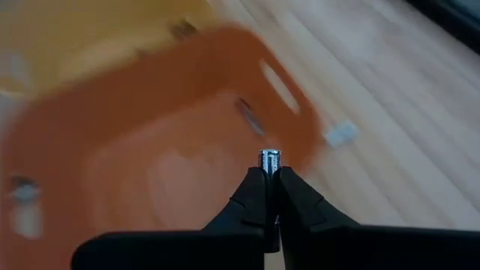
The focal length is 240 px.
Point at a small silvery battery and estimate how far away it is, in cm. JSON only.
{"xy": [271, 158], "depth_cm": 9.8}
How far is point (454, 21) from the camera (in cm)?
27.3
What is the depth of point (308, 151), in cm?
15.7
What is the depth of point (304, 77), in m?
0.269
